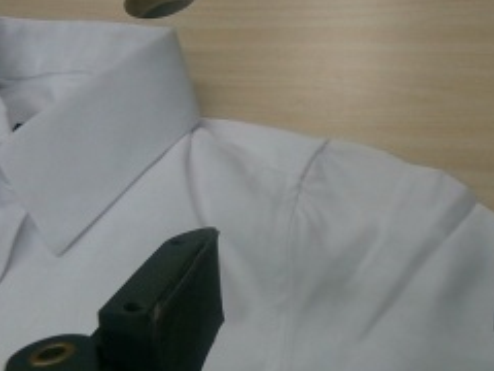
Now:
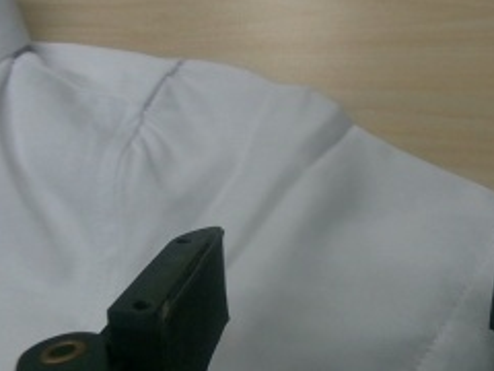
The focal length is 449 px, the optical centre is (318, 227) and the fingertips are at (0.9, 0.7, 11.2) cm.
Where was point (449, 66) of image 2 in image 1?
out of view
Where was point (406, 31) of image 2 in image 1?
out of view
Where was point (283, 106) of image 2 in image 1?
[417, 184]
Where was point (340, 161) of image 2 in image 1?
[470, 234]
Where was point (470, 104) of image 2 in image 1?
out of view
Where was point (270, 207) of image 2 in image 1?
[412, 271]
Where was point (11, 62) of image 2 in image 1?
[190, 137]
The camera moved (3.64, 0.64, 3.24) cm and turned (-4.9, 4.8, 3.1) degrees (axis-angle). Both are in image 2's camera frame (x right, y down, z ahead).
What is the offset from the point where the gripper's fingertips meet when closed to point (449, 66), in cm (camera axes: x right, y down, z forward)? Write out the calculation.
Same point in image 1: out of view, so can't triangulate
Depth: about 16.3 cm
Right of the camera = (x - centre x) * depth / focal length = (449 - 318) * 16.3 / 449 = 4.8 cm
Down from the camera = (y - centre y) * depth / focal length = (66 - 227) * 16.3 / 449 = -5.8 cm
From the fingertips = (right, down, depth) - fingertips = (4.8, -5.8, 16.3) - (0.9, 0.7, 11.2) = (3.9, -6.5, 5.1) cm
Between the fingers? no
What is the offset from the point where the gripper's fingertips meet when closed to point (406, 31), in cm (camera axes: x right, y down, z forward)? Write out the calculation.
Same point in image 1: out of view, so can't triangulate
Depth: about 17.2 cm
Right of the camera = (x - centre x) * depth / focal length = (406 - 318) * 17.2 / 449 = 3.4 cm
Down from the camera = (y - centre y) * depth / focal length = (31 - 227) * 17.2 / 449 = -7.5 cm
From the fingertips = (right, down, depth) - fingertips = (3.4, -7.5, 17.2) - (0.9, 0.7, 11.2) = (2.5, -8.2, 6.0) cm
Between the fingers? no
